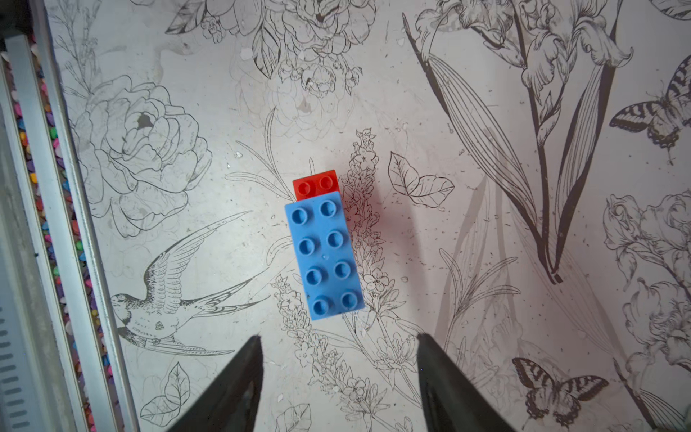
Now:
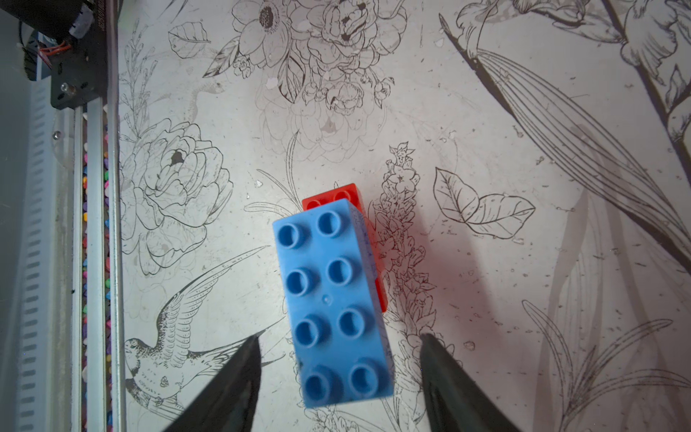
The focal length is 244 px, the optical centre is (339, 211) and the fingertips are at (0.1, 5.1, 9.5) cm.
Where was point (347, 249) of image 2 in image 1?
[339, 225]
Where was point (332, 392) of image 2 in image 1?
[329, 309]
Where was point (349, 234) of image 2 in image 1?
[340, 215]
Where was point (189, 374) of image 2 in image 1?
[183, 318]
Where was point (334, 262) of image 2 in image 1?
[331, 234]
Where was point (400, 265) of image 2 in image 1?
[361, 226]
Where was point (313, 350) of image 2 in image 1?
[317, 287]
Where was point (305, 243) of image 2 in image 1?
[309, 220]
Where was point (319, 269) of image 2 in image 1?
[320, 238]
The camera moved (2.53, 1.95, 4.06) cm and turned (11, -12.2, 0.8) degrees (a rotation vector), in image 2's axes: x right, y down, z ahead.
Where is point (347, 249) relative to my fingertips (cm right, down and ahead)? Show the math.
In image 1: (339, 225)
Lens distortion: small
With the camera's turn undone = (339, 225) rotated by (-11, 12.2, -0.8) degrees = (393, 274)
Disparity in x = 393 - 347 = 46 px
Pixels from centre = 393 - 339 = 54 px
Depth = (focal length × move right - pixels from centre × move ahead) / disparity = (244 × 2.53 - 54 × 4.06) / 46 = (617.32 - 219.24) / 46 = 398.08 / 46 = 8.7 cm
Right of the camera = (x - centre x) × depth / focal length = (347 - 339) × 8.7 / 244 = 0.3 cm
Down from the camera = (y - centre y) × depth / focal length = (249 - 211) × 8.7 / 244 = 1.4 cm
Offset = (right, down, depth) - fingertips = (0.3, 1.4, 8.7) - (0.1, 5.1, 9.5) = (0.2, -3.7, -0.8) cm
If I closed now, would that point be between the fingertips? no
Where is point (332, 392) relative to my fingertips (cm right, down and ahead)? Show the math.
In image 1: (329, 309)
Lens distortion: small
With the camera's turn undone = (329, 309) rotated by (-11, 12.2, -0.8) degrees = (385, 371)
Disparity in x = 385 - 332 = 53 px
Pixels from centre = 385 - 339 = 46 px
Depth = (focal length × move right - pixels from centre × move ahead) / disparity = (244 × 2.53 - 46 × 4.06) / 53 = (617.32 - 186.76) / 53 = 430.56 / 53 = 8.1 cm
Right of the camera ≈ -0.2 cm
Down from the camera ≈ 5.6 cm
Offset = (right, down, depth) - fingertips = (-0.2, 5.6, 8.1) - (0.1, 5.1, 9.5) = (-0.3, 0.5, -1.4) cm
If I closed now, would that point be between the fingertips? yes
